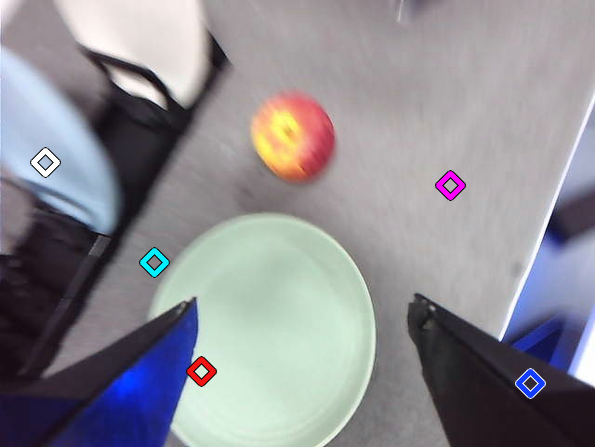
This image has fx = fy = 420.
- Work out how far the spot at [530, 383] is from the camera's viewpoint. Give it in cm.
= 8.1
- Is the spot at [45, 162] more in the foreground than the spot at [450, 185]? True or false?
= False
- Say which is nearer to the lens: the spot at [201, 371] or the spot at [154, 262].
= spot at [201, 371]
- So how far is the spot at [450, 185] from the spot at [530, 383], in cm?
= 31.3
